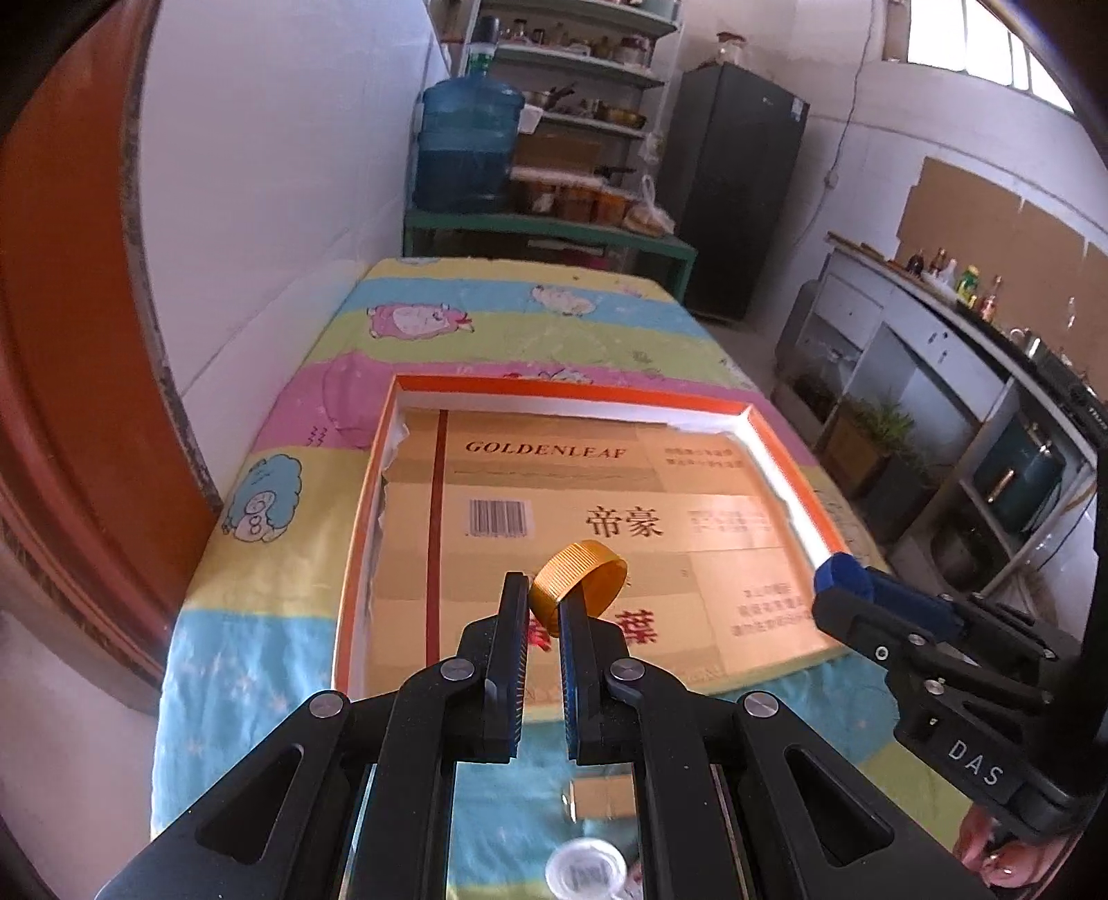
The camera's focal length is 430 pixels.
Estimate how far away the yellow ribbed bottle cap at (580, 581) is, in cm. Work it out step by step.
Physical size ≈ 2.8 cm
Endpoints: (539, 623), (612, 550)
Size in the image = sqrt((612 - 539)^2 + (623 - 550)^2) = 103 px
Depth = focal length * physical size / size in the image = 430 * 2.8 / 103 = 11.7 cm
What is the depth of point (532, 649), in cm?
19.4
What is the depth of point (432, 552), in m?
0.22
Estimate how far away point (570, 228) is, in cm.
100.1
